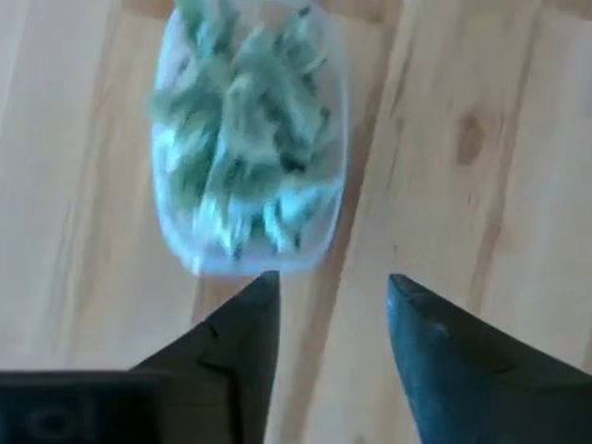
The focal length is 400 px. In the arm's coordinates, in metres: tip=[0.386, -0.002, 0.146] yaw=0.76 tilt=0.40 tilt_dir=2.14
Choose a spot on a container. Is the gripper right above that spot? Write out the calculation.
Container: pixel (202, 254)
Going straight down, the gripper lands at: (301, 265)
Error right in the picture ≈ -0.054 m
Error up in the picture ≈ 0.009 m
Picture right, in the arm's axes = (cos(yaw), sin(yaw)) = (cos(0.76), sin(0.76)) = (0.725, 0.689)
Picture up, in the arm's axes = (-sin(yaw), cos(yaw)) = (-0.689, 0.725)
Move = error right × picture right + error up × picture up = -0.054 × (0.725, 0.689) + 0.009 × (-0.689, 0.725) = (-0.045, -0.031) m
Target = tip + move = (0.386, -0.002) + (-0.045, -0.031) = (0.341, -0.033) m
Distance to move = √((-0.045)² + (-0.031)²) = 0.055 m
Lined up (within 0.02 m)? 0.055 ≥ 0.02, so no
